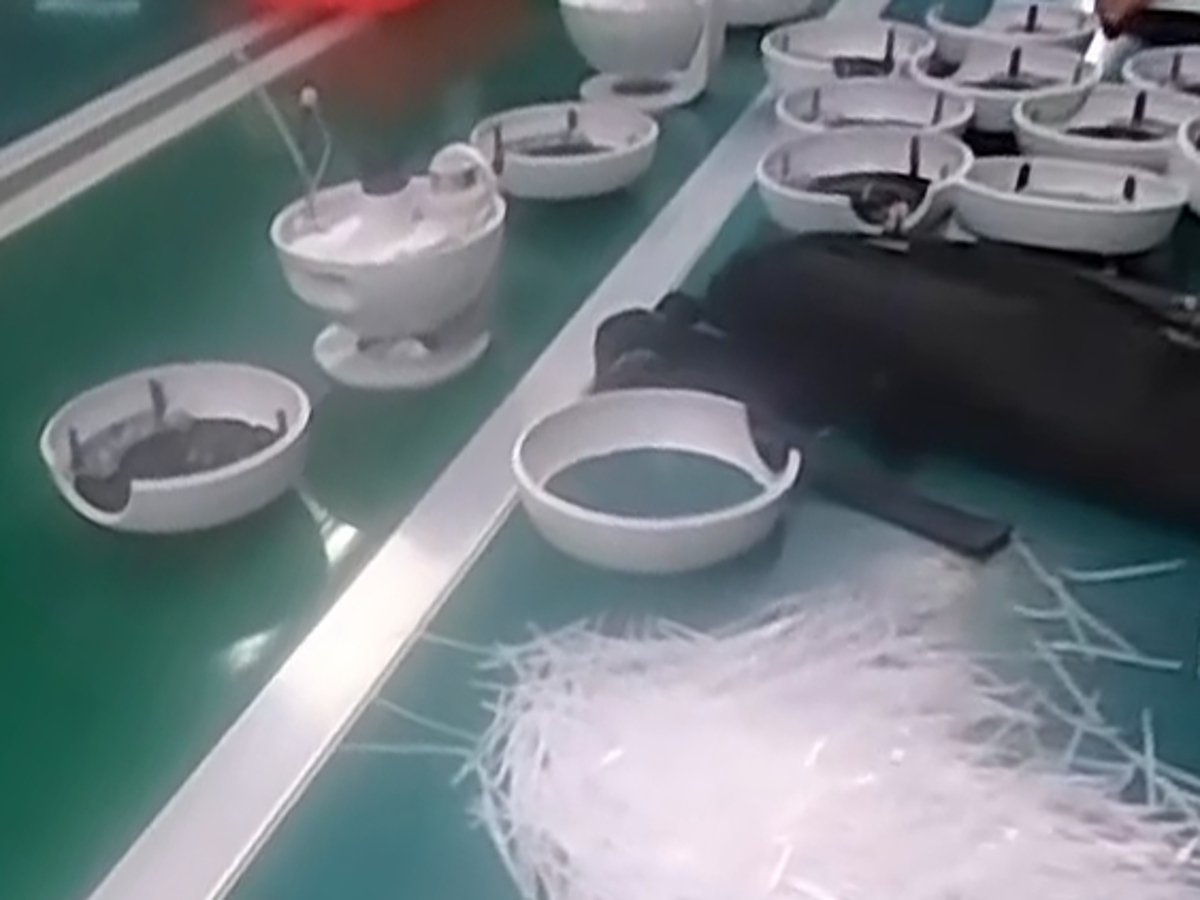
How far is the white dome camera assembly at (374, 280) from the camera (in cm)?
83.9
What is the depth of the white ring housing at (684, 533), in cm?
69.5
